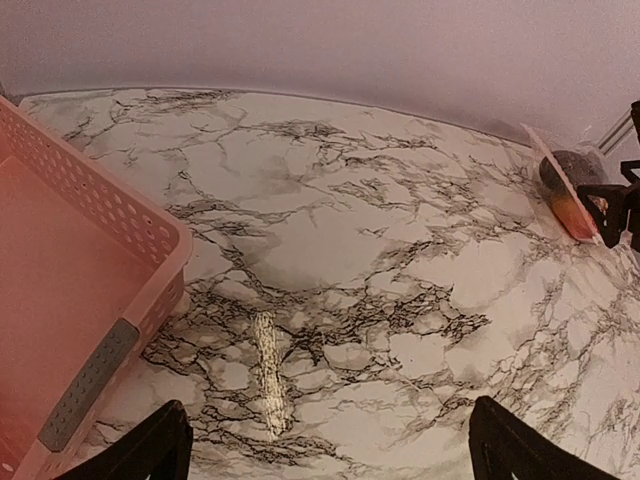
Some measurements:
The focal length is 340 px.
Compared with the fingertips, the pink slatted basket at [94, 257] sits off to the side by 19 centimeters left.
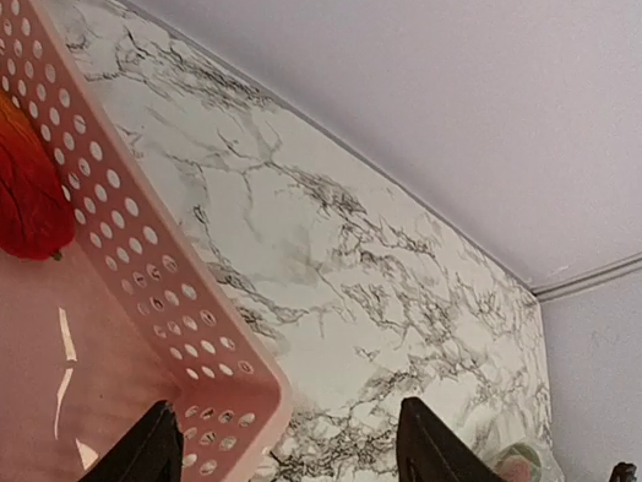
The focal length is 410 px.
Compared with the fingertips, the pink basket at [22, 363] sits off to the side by 13 centimeters left.
